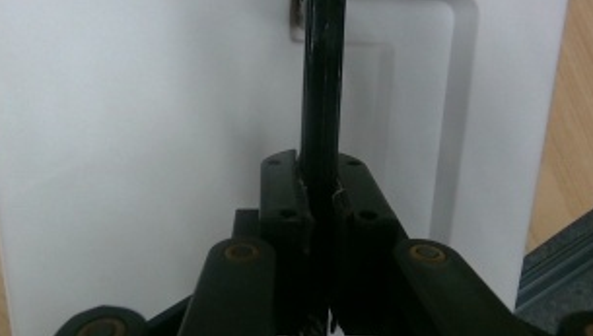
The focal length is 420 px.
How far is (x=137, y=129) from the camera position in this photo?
145 millimetres

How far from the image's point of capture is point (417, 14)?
162 millimetres

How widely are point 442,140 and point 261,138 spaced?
0.249 feet

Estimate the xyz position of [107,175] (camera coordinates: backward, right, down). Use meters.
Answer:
(-0.146, -0.067, 0.003)

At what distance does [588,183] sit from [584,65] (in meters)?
0.06

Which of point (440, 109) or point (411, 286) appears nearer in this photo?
point (411, 286)

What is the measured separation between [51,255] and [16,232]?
0.01 m

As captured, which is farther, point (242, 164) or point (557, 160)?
point (557, 160)

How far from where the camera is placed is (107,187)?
0.481 ft

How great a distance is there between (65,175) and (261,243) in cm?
9.9

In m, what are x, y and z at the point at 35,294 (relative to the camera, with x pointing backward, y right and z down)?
(-0.148, -0.095, 0.046)

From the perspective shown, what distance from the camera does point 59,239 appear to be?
146 millimetres

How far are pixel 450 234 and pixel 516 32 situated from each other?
8.8cm

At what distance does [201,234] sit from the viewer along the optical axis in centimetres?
16.0

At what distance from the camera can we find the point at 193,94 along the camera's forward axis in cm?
14.7

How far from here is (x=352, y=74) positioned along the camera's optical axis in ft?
0.53

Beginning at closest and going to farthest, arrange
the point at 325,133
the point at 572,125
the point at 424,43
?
the point at 325,133 < the point at 424,43 < the point at 572,125

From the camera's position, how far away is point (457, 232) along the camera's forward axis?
0.19 metres

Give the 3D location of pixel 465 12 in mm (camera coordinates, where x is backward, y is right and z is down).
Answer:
(-167, 65, -60)

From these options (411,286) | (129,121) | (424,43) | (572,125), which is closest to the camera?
(411,286)

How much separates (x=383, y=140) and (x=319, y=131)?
0.09 meters

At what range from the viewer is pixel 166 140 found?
0.15m

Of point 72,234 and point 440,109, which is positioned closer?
point 72,234
